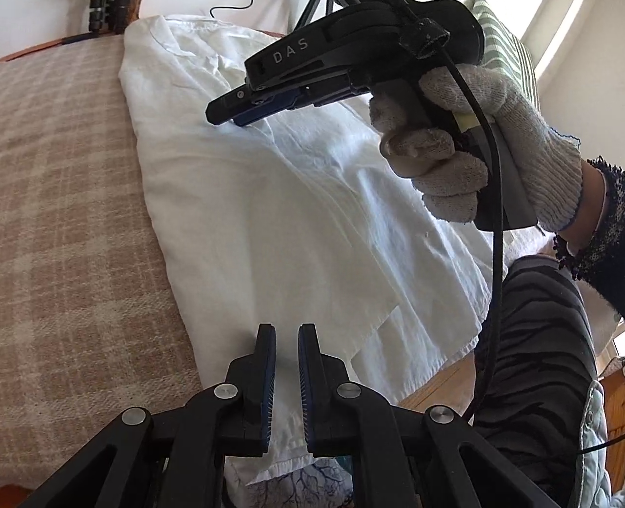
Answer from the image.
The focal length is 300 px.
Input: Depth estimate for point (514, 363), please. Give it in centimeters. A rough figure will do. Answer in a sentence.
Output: Measured from the camera, point (514, 363) is 22 centimeters away.
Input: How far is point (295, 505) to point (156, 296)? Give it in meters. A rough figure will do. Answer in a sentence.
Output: Point (156, 296) lies at a distance from point (295, 505) of about 0.38 meters.
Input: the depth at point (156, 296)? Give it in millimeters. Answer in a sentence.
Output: From the viewpoint of this photo, point (156, 296) is 122 millimeters away.
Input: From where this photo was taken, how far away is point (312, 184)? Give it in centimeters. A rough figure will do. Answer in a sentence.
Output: Seen from the camera, point (312, 184) lies at a depth of 18 centimeters.
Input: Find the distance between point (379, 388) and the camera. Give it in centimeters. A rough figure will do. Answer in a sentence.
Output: From the viewpoint of this photo, point (379, 388) is 14 centimeters away.
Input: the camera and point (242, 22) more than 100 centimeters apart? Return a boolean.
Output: false
